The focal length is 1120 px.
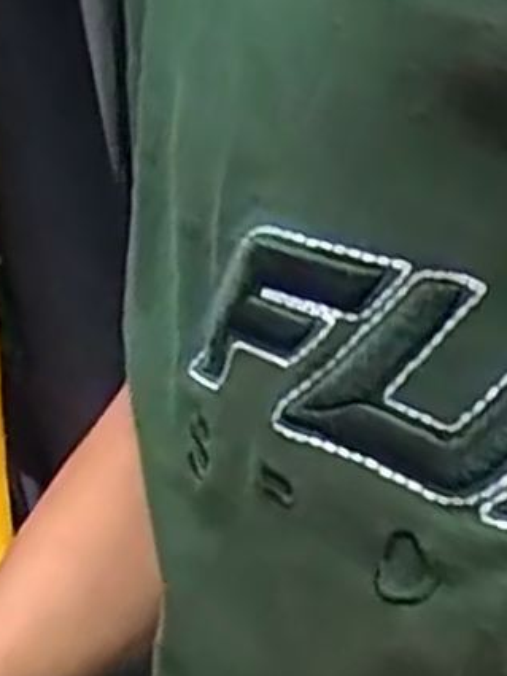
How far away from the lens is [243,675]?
264 mm

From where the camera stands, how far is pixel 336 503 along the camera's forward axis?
231mm

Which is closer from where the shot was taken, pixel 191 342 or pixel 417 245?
pixel 417 245

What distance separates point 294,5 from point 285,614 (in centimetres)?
13.0

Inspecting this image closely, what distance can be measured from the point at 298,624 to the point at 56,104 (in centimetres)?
164.3

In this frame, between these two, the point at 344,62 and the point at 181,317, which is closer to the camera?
the point at 344,62

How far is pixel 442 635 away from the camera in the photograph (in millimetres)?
211

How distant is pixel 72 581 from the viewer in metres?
0.46

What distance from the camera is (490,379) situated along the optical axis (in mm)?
205

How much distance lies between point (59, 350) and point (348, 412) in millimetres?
1530

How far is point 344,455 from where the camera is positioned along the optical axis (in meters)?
0.23

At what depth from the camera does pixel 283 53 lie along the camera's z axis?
24.4 centimetres

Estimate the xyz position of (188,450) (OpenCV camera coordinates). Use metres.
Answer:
(-0.016, 0.028, 0.278)

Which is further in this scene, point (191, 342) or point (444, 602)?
point (191, 342)

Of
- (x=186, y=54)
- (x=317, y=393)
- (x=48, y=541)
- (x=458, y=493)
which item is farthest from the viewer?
(x=48, y=541)

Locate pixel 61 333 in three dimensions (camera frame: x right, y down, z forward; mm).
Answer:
(-298, -8, 1729)

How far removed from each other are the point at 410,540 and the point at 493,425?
0.03m

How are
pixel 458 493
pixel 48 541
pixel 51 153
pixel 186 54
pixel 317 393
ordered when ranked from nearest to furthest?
1. pixel 458 493
2. pixel 317 393
3. pixel 186 54
4. pixel 48 541
5. pixel 51 153

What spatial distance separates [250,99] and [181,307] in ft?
0.17

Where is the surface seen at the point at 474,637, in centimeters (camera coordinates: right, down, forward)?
(4.1, 5.5, 20.6)

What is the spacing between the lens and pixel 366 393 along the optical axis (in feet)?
0.74

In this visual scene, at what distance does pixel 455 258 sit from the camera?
0.691ft

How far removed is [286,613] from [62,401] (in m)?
1.49
